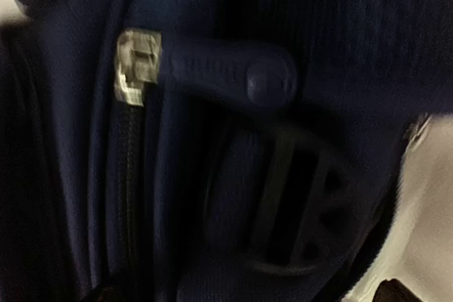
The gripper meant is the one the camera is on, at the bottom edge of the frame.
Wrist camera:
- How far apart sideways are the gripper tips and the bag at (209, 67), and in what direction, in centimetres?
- Left 1.0 centimetres.
